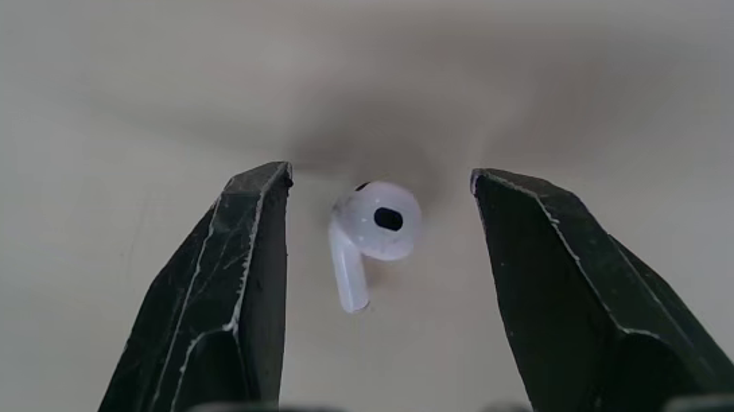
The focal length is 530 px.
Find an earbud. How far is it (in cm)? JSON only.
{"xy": [377, 220], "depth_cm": 10.3}
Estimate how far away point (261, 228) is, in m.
0.08
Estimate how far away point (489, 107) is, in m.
0.11
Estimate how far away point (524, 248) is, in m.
0.08
